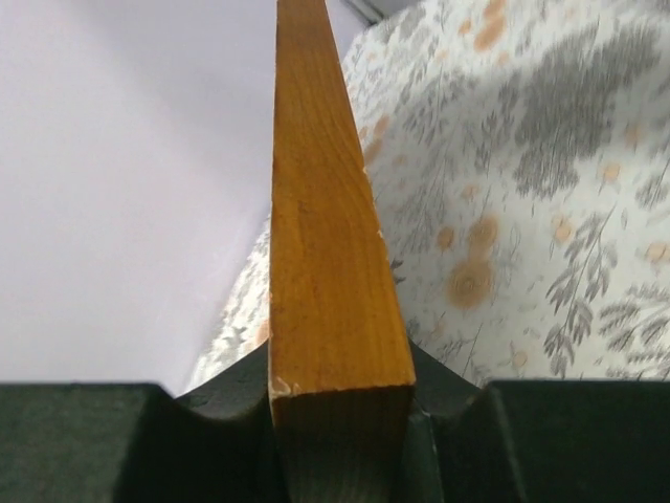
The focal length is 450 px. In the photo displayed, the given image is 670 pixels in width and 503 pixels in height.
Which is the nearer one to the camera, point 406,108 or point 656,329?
point 656,329

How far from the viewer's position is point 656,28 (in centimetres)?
30.2

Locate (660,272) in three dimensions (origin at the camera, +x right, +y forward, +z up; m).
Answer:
(0.177, 0.237, -0.012)

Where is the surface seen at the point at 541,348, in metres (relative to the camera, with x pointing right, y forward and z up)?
(0.128, 0.273, -0.060)

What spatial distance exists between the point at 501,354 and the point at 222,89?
1.927ft

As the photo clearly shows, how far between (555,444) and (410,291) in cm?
36.5

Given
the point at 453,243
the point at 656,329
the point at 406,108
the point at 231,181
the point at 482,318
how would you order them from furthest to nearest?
the point at 231,181 → the point at 406,108 → the point at 453,243 → the point at 482,318 → the point at 656,329

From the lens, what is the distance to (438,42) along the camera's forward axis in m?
0.54

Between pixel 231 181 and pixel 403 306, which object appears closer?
pixel 403 306

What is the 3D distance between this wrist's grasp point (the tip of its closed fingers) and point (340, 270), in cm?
7.3

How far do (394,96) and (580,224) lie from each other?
1.135ft

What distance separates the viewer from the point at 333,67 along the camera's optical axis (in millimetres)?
134

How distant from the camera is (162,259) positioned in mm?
687

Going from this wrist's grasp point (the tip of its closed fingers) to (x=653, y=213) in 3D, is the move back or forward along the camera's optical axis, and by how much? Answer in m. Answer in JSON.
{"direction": "forward", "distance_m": 0.104}

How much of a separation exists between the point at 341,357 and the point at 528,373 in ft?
0.80

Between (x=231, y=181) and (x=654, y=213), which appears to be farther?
(x=231, y=181)

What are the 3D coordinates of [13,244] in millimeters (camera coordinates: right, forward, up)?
(-417, 592, 9)

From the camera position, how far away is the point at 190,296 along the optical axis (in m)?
0.71

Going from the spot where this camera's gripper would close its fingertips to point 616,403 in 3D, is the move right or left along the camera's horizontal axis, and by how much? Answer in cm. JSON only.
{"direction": "right", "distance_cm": 1.8}

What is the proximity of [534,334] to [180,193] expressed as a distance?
1.840ft

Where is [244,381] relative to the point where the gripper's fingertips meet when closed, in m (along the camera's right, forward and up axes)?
(-0.019, -0.066, -0.004)

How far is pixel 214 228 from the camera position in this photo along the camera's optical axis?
0.72m

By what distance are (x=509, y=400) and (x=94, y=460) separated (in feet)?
0.10

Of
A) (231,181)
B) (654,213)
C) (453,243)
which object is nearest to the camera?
(654,213)

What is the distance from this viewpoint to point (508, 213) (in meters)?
0.34

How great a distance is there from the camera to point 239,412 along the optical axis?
61mm

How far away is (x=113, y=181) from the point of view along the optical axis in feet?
2.10
